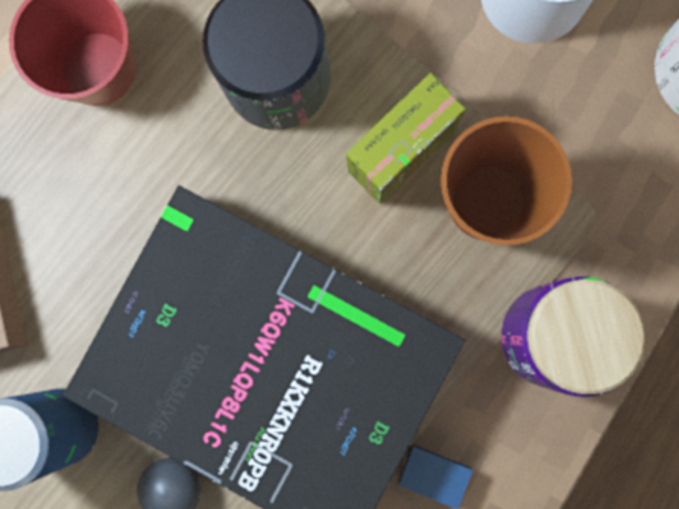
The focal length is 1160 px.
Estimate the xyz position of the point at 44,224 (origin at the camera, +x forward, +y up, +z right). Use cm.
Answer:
(80.0, 2.1, -20.5)

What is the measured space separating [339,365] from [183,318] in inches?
4.07

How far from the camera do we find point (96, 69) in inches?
31.59

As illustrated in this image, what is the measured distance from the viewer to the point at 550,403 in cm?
78.6

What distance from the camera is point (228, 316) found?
73.1 centimetres

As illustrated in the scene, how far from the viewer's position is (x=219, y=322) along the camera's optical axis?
0.73 meters

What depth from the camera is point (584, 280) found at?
0.66 meters

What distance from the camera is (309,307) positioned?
730 millimetres

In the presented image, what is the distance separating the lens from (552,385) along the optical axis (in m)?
0.67

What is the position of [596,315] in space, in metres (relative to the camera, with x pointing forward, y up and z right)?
(0.656, -0.034, 0.144)

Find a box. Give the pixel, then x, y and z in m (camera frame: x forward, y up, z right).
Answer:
[263, 369], at (0.728, -0.073, -0.048)

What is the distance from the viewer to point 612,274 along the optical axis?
79.0cm

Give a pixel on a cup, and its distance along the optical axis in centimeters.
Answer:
(506, 181), 79.0 centimeters
